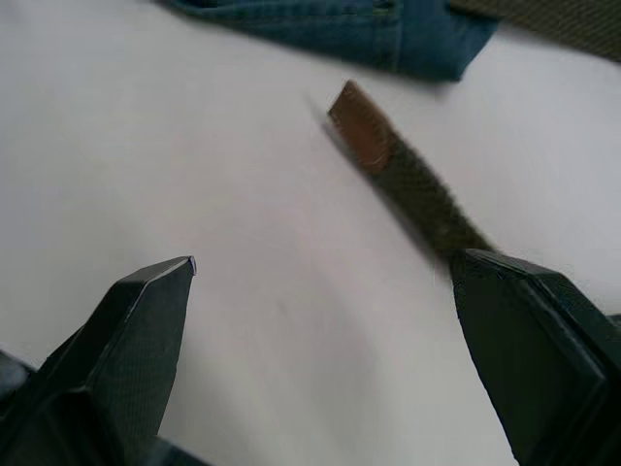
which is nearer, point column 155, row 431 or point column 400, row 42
Point column 155, row 431
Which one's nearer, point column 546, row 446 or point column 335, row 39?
Point column 546, row 446
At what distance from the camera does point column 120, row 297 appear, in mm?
About 68 mm
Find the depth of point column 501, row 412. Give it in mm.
About 75 mm
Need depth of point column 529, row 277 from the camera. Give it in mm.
About 69 mm
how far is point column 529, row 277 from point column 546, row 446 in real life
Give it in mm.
About 28 mm
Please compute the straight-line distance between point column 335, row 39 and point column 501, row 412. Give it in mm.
About 181 mm
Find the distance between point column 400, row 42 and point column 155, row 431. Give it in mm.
About 194 mm
